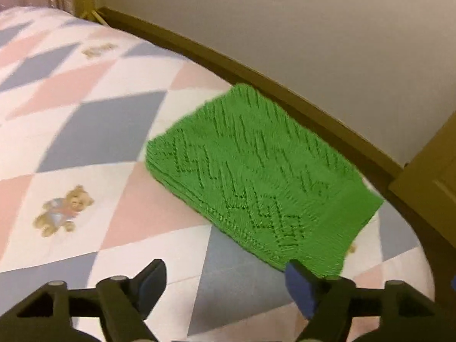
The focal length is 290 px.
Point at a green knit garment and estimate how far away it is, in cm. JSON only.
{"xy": [239, 161], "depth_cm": 36.4}
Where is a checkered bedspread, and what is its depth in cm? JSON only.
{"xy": [45, 107], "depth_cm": 36.8}
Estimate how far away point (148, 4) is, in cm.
136.0
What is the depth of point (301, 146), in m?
0.395
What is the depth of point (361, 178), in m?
0.377
